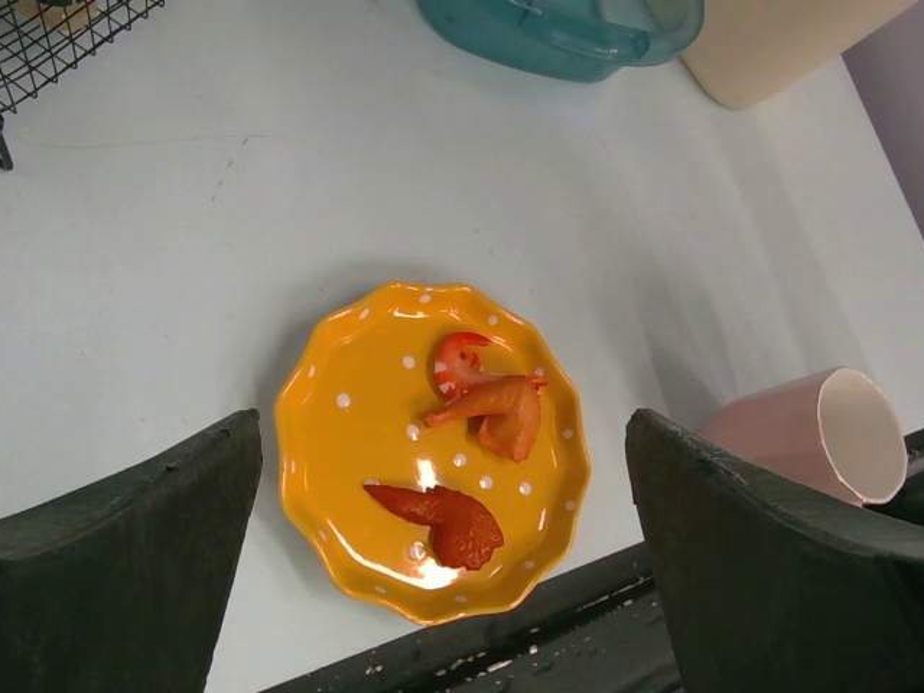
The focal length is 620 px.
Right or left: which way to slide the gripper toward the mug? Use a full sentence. To center on the mug, the arm must translate right.
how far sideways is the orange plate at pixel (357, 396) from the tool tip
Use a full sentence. The sideways correction needed to align the end effector with the orange plate is 51mm left.
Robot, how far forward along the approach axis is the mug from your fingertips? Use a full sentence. The axial distance from the jaws to the mug is 118mm.
